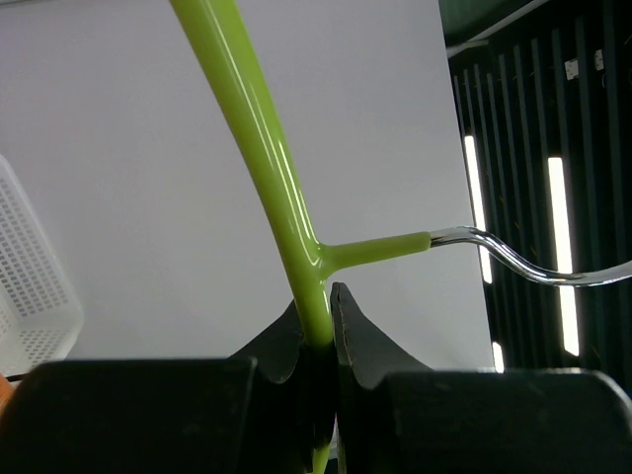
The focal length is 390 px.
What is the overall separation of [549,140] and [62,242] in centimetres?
221.4

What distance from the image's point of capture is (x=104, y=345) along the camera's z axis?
784mm

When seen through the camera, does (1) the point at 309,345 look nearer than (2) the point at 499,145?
Yes

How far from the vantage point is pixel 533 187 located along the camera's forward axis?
223.8 centimetres

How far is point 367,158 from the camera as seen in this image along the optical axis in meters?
0.79

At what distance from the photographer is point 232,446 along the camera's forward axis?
0.102 ft

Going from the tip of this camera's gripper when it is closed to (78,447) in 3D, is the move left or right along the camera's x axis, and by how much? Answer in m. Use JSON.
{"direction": "left", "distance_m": 0.020}

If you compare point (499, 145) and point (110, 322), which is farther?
point (499, 145)

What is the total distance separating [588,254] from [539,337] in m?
0.75

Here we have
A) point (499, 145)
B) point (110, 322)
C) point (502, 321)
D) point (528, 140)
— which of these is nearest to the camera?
point (110, 322)

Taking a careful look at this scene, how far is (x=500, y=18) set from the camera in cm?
213.9

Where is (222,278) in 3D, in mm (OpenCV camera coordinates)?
(-202, 85, 791)

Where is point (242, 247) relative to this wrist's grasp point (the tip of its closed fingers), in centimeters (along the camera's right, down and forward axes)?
(-16.1, 0.1, 63.5)

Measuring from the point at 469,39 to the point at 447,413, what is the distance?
2828mm

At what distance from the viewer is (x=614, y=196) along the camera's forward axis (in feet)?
5.48

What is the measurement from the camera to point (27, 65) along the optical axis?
0.68 metres

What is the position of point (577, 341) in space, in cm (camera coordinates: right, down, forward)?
(137.0, 55.5, 204.1)

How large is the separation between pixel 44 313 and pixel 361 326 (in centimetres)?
82.7

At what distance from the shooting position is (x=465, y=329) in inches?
34.63

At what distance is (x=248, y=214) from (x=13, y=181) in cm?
39.8

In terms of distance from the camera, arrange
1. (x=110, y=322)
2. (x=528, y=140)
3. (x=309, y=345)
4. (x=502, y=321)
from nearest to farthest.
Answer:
(x=309, y=345), (x=110, y=322), (x=528, y=140), (x=502, y=321)

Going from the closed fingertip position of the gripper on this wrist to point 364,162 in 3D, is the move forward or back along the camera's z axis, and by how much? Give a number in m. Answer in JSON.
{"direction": "forward", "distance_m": 0.637}

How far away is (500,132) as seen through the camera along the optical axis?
8.014ft

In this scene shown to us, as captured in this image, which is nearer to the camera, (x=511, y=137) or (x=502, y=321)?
(x=511, y=137)

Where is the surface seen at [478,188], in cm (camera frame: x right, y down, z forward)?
(115.1, -36.1, 281.2)

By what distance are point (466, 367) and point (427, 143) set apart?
0.52 m

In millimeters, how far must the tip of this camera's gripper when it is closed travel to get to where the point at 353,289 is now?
689
